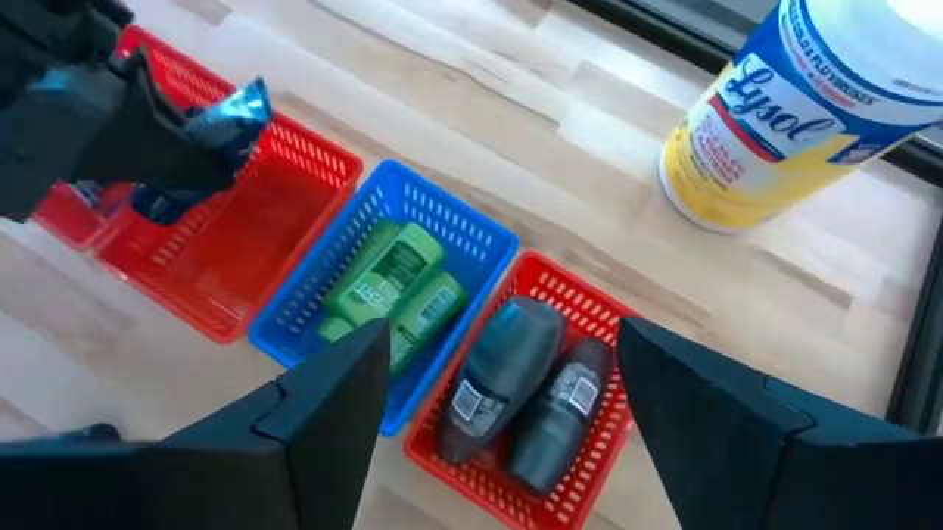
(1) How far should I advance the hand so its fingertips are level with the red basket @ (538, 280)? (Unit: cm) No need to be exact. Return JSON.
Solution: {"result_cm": 22}
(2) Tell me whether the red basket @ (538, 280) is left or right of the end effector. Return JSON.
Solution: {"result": "right"}
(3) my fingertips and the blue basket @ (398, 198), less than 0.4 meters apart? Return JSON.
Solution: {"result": true}
